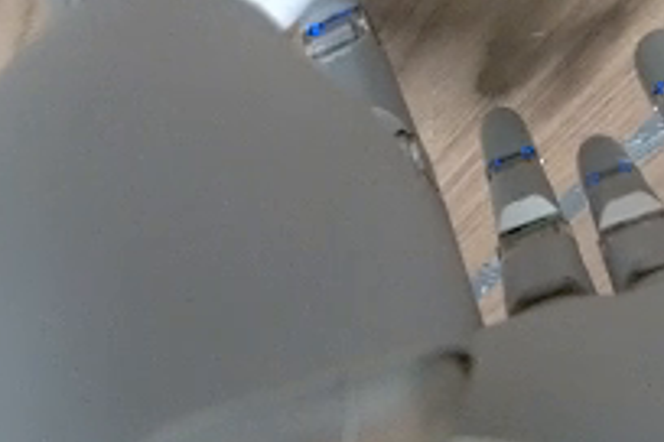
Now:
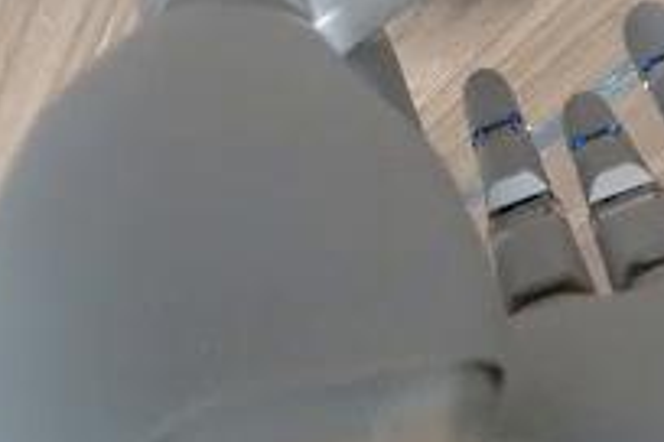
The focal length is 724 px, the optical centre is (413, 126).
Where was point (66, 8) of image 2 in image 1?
out of view
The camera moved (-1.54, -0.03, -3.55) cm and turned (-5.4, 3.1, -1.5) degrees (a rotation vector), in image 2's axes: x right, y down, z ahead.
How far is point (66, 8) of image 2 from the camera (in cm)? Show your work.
In image 1: out of view, so can't triangulate
Depth ≈ 20.3 cm
